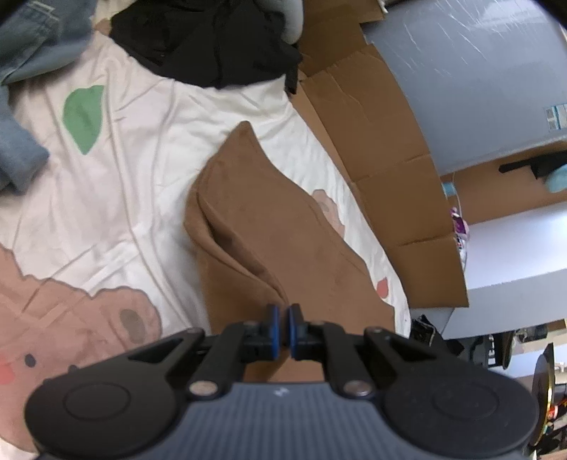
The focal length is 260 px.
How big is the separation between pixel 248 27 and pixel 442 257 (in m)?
0.666

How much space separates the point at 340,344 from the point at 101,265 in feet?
0.706

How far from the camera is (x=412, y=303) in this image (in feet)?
2.414

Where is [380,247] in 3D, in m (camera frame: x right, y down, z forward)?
(0.260, -0.001, 0.663)

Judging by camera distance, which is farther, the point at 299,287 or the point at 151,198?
the point at 299,287

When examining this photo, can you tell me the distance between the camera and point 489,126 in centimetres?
42.8

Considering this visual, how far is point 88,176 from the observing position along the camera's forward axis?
0.189 meters

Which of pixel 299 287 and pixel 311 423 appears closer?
pixel 311 423

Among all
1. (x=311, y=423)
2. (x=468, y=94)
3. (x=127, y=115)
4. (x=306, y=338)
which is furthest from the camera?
(x=468, y=94)

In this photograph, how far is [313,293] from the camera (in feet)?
1.321

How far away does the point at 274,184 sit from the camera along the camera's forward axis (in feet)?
1.201

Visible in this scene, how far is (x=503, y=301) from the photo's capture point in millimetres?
575

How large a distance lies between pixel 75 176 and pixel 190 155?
0.469ft

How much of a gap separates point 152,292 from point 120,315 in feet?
0.137

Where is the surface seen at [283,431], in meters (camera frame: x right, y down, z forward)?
(0.000, 0.038, 0.044)

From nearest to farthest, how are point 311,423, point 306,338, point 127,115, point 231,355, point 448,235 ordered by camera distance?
point 311,423
point 231,355
point 306,338
point 127,115
point 448,235

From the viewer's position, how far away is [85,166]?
18.6 cm

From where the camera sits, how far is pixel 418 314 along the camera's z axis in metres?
0.753

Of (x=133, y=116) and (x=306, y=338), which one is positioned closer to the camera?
(x=306, y=338)

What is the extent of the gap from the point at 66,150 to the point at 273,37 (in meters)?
0.319

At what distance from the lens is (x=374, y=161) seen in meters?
0.596

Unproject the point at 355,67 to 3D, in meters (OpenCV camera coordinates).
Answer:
(0.171, -0.421, 0.489)

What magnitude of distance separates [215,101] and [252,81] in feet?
0.231
